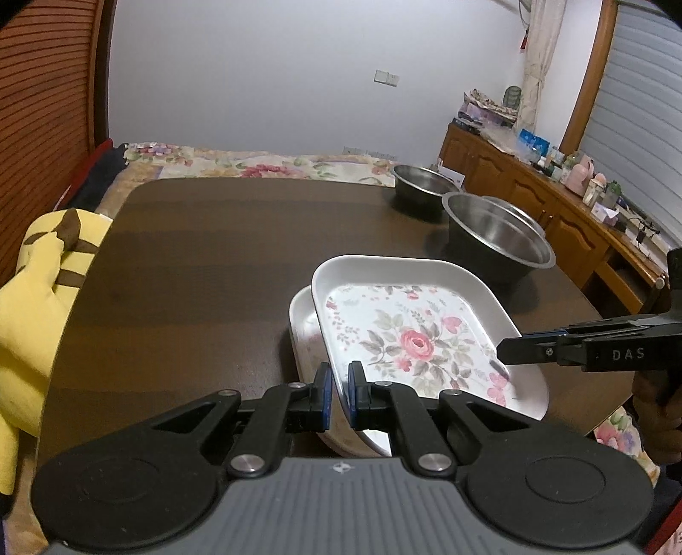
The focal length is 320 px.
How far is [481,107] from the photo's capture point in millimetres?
1704

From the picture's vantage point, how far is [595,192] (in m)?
1.186

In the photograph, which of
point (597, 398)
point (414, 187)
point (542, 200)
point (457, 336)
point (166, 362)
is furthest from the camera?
point (542, 200)

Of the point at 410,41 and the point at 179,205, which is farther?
the point at 410,41

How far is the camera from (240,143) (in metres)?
1.801

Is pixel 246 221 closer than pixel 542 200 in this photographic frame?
Yes

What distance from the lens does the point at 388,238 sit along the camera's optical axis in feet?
1.255

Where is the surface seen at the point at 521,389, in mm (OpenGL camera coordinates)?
(124, -64, -194)

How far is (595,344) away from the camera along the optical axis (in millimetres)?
140

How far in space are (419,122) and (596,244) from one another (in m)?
1.467

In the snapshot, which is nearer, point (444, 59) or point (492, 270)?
point (492, 270)

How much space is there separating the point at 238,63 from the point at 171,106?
485mm

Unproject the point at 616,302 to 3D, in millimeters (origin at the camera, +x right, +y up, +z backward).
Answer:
(1271, -17, -1089)

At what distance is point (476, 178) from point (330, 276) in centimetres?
195.1

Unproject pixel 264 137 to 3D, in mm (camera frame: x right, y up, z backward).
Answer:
(-522, 1033, -1816)

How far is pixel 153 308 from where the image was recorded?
224 mm

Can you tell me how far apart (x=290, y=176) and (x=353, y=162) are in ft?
1.189

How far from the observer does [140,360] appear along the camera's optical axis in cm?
18.8

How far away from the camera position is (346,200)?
437 mm

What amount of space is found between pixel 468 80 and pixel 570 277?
62.11 inches

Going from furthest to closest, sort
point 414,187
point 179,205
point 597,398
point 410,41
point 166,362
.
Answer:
point 410,41 > point 414,187 > point 179,205 > point 597,398 > point 166,362

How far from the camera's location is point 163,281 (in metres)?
0.248

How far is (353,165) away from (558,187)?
1088 millimetres
